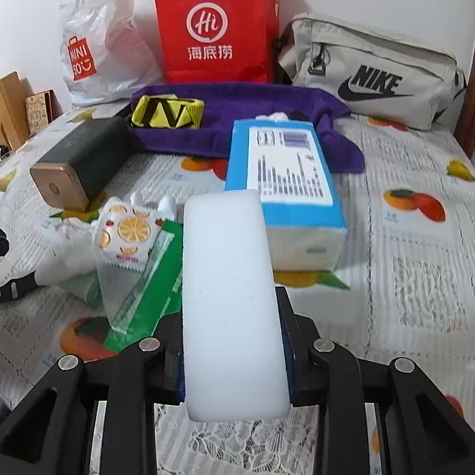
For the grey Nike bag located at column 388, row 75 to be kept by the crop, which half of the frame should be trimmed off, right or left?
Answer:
Left
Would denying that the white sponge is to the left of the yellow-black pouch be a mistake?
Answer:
No
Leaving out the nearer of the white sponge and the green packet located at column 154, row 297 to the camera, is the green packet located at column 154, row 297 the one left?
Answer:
Yes
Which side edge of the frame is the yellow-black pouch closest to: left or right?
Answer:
Left
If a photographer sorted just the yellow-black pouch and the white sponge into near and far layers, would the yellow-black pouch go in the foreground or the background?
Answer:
The background
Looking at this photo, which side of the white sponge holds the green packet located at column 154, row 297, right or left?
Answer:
Left
